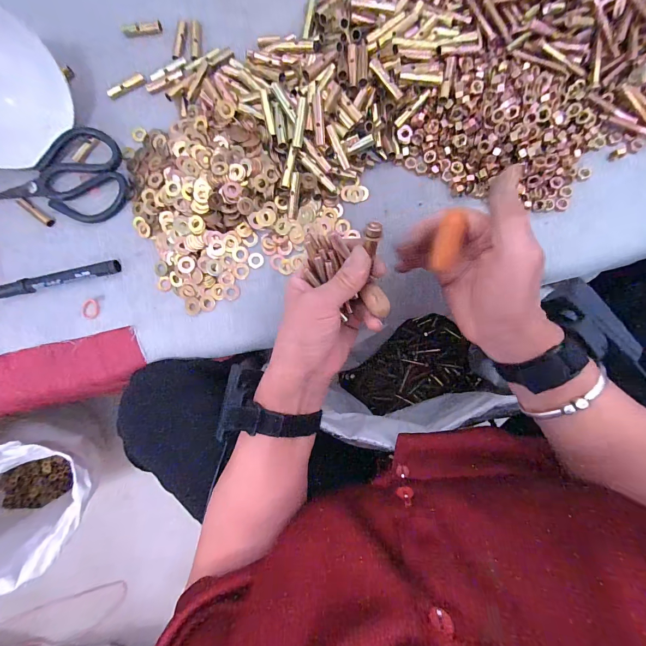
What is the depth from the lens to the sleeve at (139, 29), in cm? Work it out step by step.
Edge pixels: (121, 31), (162, 26)
Real size parallel to the image plane: about 4.6 cm
Size in the image = sqrt((162 - 121)^2 + (31 - 26)^2) = 41 px
Focal length: about 330 px
Distance = focal length * real size / size in the image = 330 * 4.6 / 41 = 37.0 cm
